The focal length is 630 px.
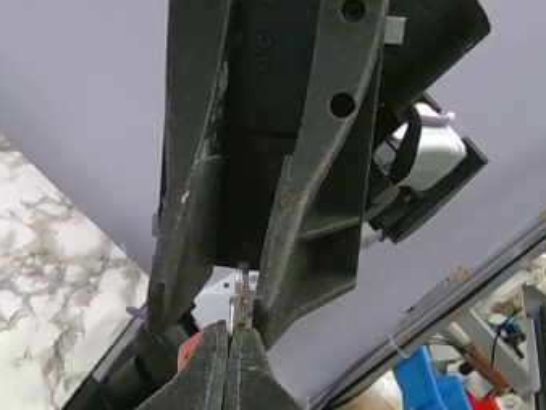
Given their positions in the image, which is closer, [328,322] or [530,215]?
[530,215]

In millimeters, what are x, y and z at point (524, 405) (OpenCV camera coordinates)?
(583, 466, 1438)

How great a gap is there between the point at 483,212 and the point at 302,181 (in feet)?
2.37

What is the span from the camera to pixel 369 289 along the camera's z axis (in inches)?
35.43

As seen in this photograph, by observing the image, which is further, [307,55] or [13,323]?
[13,323]

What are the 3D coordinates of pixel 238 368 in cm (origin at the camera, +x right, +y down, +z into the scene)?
(-0.6, 3.0, 11.2)

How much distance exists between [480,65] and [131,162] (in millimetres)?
478

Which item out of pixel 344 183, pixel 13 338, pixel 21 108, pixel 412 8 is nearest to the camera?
pixel 344 183

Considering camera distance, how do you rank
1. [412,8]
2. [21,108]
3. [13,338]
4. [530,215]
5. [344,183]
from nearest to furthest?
[344,183] → [412,8] → [13,338] → [530,215] → [21,108]

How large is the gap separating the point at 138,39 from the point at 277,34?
2.211 ft

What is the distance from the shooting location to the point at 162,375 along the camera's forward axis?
58.8 centimetres

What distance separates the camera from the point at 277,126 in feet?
0.73

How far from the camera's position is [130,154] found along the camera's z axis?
894 millimetres

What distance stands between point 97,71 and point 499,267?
23.54 inches

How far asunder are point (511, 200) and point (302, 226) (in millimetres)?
727

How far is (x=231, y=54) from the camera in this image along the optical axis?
221 millimetres

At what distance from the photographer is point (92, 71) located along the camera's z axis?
2.856 ft

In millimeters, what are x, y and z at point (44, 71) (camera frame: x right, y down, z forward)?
(-314, -182, 880)

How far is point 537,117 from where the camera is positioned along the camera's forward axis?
809 millimetres

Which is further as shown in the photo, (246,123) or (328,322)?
(328,322)

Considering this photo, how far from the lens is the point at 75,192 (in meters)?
0.92

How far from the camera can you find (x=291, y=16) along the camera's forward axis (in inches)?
8.64

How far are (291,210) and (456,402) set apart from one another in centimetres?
117.8
